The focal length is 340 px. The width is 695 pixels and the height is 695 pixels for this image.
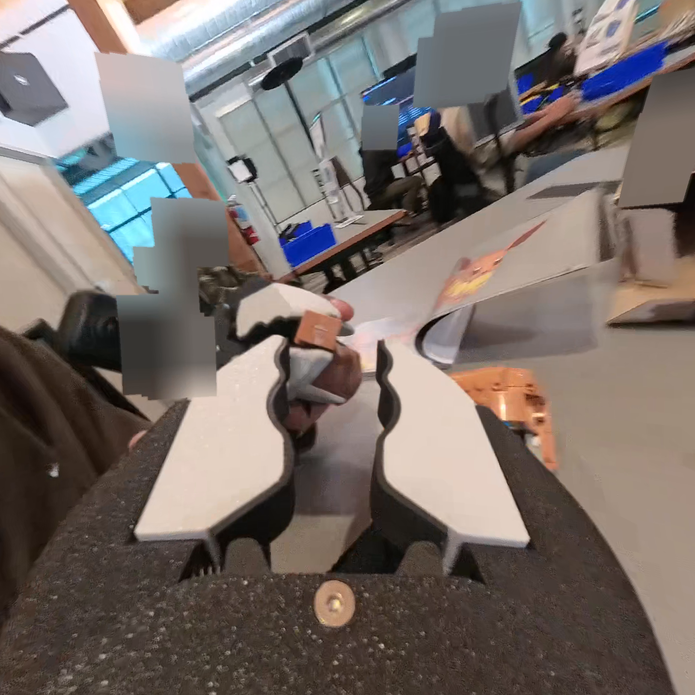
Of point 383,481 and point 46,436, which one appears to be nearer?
point 383,481

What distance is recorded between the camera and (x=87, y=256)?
10.530 ft

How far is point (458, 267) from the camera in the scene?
1.206 feet

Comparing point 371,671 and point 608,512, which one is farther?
point 608,512

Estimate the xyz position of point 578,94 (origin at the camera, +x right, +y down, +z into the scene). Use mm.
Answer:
(1348, -1467, 2146)

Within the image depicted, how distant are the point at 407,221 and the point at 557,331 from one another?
188.30 inches

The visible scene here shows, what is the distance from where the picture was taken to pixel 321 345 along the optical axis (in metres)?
0.148

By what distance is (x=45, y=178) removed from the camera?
324.2 cm

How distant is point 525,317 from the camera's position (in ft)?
1.144

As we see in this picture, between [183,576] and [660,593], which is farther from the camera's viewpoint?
[660,593]

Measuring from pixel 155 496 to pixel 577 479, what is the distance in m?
0.214

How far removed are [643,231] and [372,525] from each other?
1.001 ft

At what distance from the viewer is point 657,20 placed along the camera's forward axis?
11.503 ft

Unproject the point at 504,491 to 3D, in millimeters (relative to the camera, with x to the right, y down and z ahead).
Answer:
(32, 30, 71)

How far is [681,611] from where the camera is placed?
134 millimetres

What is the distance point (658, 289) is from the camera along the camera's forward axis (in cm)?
29.5

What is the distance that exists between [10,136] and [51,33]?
107.1 centimetres

